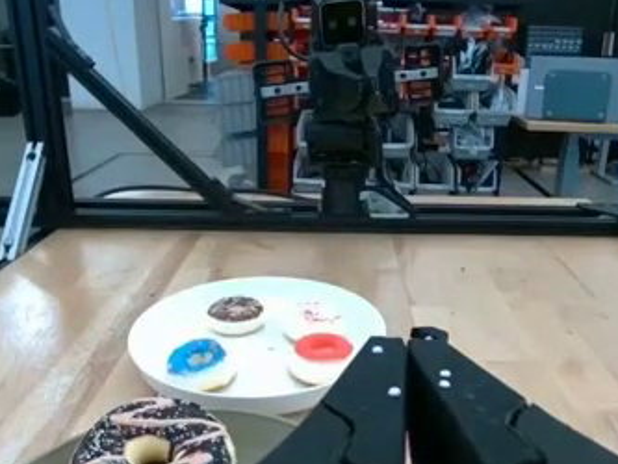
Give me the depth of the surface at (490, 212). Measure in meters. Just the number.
0.77
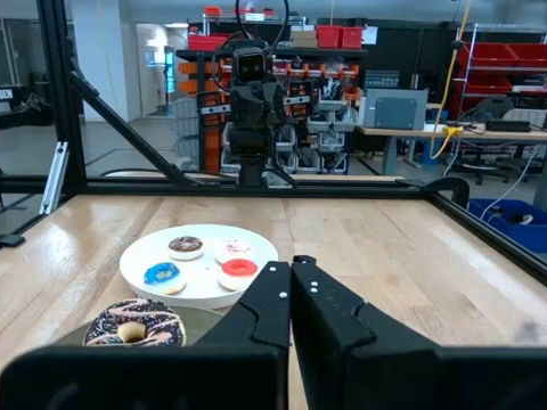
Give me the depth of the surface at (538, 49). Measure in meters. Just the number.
3.34
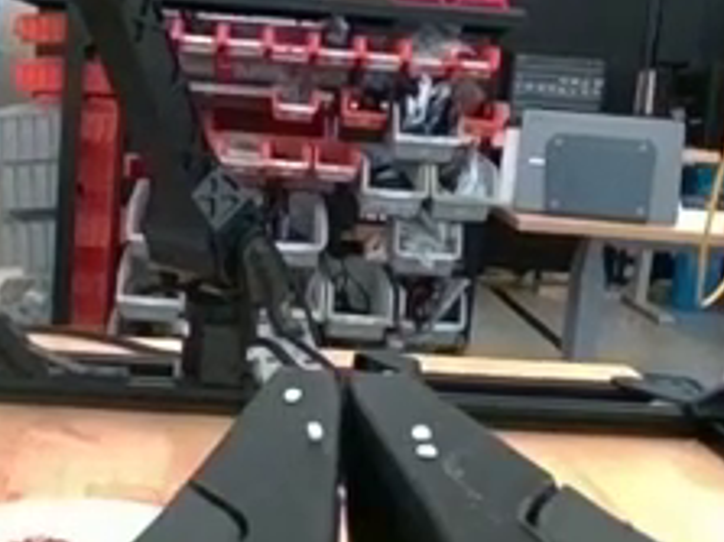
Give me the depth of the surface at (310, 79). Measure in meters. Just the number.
2.29
